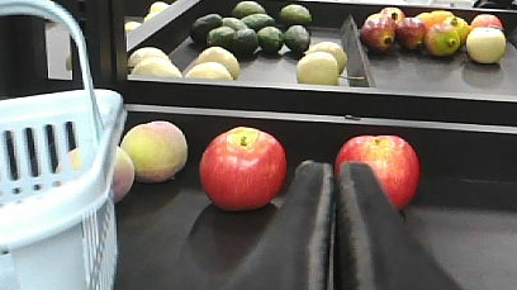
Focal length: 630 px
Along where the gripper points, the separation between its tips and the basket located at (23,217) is 19 centimeters.
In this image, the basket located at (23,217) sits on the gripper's left.
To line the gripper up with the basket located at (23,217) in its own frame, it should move 17 centimeters to the left and 13 centimeters down.
